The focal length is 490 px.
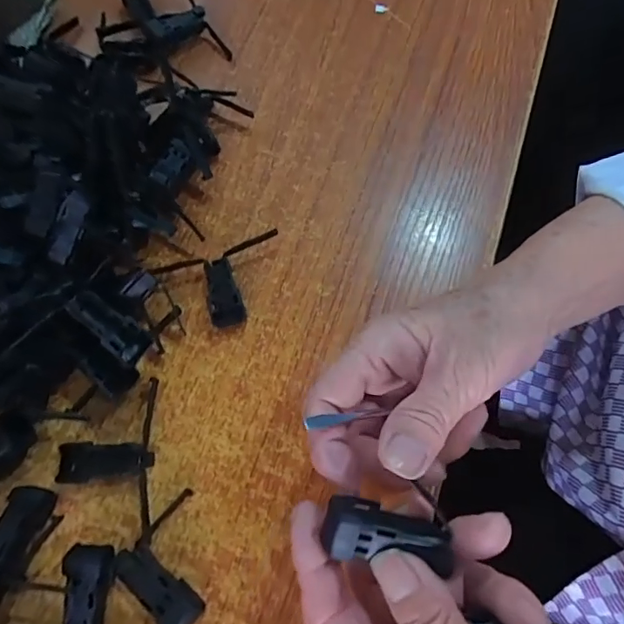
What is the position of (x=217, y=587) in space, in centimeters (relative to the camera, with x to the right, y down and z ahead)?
(-4.8, 13.9, 25.0)

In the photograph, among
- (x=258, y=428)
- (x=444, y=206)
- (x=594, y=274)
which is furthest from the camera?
(x=444, y=206)

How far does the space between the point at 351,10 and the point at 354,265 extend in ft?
0.792

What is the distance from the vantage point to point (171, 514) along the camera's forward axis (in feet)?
0.865

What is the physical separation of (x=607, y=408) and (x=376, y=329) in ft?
0.651

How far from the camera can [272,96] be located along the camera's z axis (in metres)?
0.378

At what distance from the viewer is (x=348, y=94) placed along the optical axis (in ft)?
1.222

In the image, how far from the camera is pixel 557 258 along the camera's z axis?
0.231 metres

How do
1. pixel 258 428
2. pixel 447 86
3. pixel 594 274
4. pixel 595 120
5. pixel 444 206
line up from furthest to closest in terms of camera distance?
pixel 595 120 → pixel 447 86 → pixel 444 206 → pixel 258 428 → pixel 594 274

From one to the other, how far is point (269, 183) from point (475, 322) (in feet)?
0.624

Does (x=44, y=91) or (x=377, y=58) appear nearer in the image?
(x=44, y=91)

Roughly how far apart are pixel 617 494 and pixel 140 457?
0.276 m

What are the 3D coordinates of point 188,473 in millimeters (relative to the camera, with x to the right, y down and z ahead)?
(-68, 89, 272)

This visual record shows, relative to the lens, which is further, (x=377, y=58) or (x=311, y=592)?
(x=377, y=58)

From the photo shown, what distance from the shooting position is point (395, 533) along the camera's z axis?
7.32 inches

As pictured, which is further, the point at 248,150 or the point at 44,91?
the point at 248,150

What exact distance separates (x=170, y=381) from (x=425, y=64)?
29.9 cm

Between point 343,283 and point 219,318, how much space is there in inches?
3.16

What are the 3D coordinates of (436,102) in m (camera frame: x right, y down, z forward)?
(0.091, -0.154, 0.364)

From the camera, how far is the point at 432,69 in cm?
37.5

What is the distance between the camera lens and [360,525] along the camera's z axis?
185 millimetres

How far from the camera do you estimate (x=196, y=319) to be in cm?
30.9

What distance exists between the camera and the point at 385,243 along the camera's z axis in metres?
0.324
